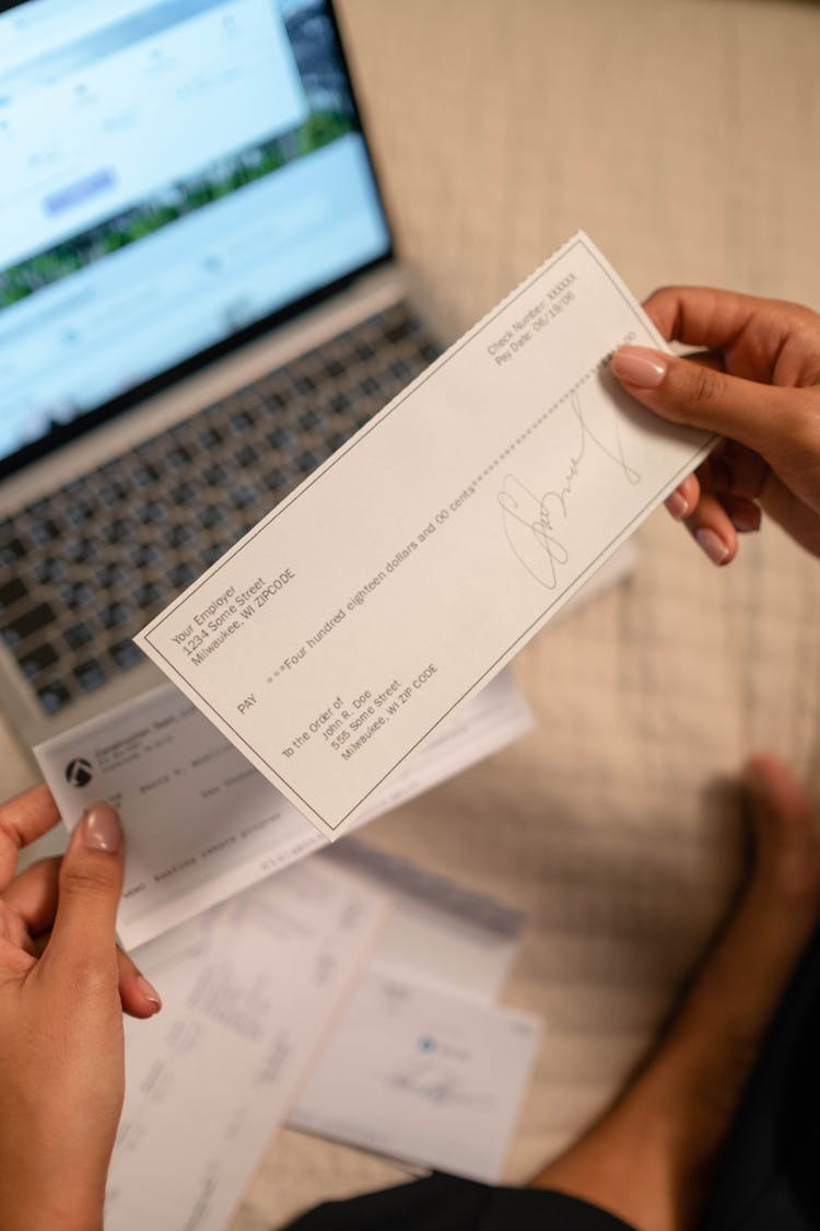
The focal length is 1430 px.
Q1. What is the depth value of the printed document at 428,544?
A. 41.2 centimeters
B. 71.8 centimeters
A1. A

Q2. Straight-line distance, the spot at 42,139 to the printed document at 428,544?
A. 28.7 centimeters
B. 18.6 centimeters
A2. B

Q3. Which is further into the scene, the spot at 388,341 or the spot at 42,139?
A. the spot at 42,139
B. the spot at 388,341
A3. B

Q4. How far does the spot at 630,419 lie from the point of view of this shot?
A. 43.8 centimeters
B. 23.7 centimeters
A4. A

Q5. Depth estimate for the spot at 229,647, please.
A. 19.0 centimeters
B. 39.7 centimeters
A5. B

